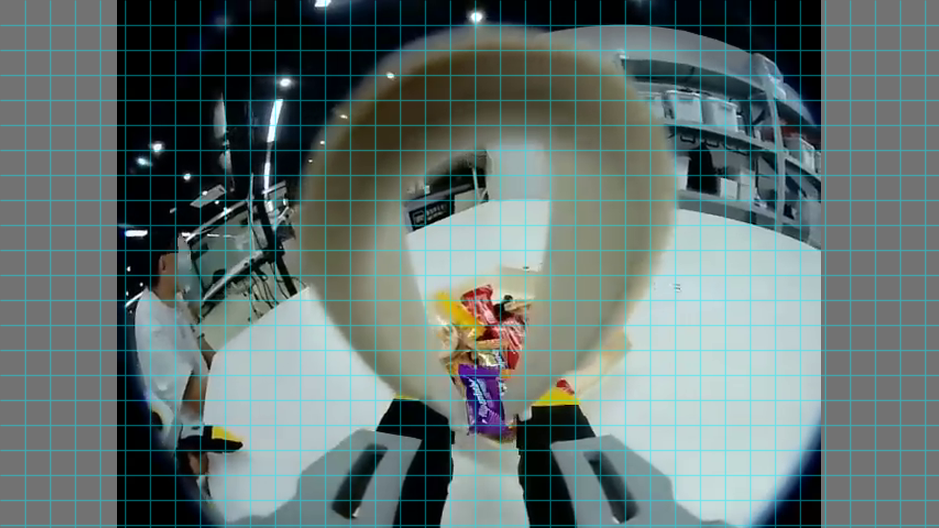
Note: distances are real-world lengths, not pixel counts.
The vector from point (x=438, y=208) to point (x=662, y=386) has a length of 2.221 meters.
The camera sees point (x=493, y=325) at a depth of 0.195 meters.
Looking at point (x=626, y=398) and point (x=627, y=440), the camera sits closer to point (x=627, y=440).
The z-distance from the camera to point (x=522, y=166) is 2.287 meters.
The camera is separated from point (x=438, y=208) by 2.155 meters.
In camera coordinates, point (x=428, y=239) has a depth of 0.637 meters.
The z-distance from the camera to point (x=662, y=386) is 0.132 meters.
